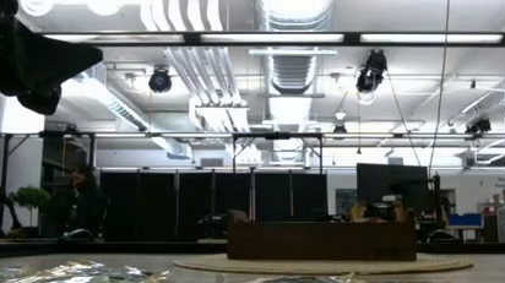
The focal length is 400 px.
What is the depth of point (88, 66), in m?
0.416
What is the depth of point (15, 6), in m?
0.428
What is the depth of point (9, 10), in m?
0.421
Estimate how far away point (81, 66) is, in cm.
40.9
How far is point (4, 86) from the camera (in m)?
0.406
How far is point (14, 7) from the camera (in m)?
0.428
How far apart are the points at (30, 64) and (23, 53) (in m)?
0.016
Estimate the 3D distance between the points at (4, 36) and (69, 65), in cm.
5.6
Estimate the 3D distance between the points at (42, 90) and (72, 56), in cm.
5.2
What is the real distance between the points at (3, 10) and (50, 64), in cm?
8.9
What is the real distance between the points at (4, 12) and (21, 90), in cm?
8.0
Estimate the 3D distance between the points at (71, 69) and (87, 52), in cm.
2.4
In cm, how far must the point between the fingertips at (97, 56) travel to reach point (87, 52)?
1.0
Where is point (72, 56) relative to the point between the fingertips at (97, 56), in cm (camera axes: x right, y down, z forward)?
-1.9, 0.4, -1.3
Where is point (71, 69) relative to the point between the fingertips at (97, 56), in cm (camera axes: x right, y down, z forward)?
-2.2, 1.6, -0.9
